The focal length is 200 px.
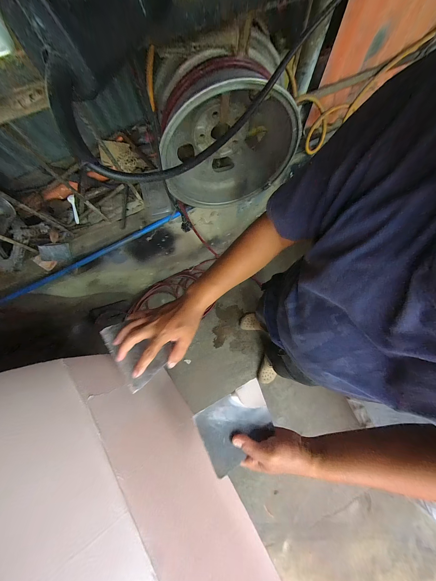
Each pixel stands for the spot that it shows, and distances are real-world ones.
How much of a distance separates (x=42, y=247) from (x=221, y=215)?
0.75 metres

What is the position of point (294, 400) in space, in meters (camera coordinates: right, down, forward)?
(0.553, 0.794, 1.413)

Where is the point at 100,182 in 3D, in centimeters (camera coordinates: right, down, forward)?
(-46.6, -42.9, 77.8)

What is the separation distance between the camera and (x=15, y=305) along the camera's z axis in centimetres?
114.5

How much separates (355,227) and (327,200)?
0.186 ft

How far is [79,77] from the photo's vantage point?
0.427 feet

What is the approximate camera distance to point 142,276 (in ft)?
4.22

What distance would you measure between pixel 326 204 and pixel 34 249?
992 mm

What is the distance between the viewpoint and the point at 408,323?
210 mm

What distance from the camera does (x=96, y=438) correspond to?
29.1cm

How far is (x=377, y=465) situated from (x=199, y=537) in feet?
0.98

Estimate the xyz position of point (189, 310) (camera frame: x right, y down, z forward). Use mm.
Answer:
(-56, 40, 381)

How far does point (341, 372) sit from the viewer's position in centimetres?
32.2

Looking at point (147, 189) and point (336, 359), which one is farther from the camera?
point (147, 189)

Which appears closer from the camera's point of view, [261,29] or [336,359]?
[336,359]

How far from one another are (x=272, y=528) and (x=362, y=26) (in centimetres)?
257.8

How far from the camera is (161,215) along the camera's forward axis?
0.78 m

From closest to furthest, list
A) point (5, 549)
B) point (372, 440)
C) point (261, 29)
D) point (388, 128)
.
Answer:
point (388, 128) → point (5, 549) → point (372, 440) → point (261, 29)

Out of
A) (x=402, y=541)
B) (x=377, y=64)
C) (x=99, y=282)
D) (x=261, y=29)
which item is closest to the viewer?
(x=261, y=29)

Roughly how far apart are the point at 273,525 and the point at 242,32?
2362 mm

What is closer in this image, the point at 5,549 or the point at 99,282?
the point at 5,549

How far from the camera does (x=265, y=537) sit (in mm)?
1359

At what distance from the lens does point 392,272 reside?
0.681 ft
